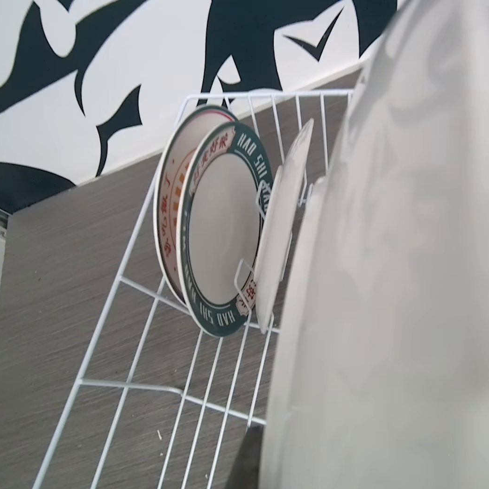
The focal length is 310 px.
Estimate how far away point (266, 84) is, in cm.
48.9
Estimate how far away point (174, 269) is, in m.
0.23
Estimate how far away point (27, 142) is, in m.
0.47
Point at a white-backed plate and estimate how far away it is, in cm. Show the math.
Location: (216, 185)
Edge pixels: (206, 331), (236, 121)
Size in pixels = sqrt((236 - 206)^2 + (331 - 121)^2) = 212 px
Actual size ≈ 17.4 cm
Distance = focal length * actual size / size in pixels = 310 * 17.4 / 212 = 25.4 cm
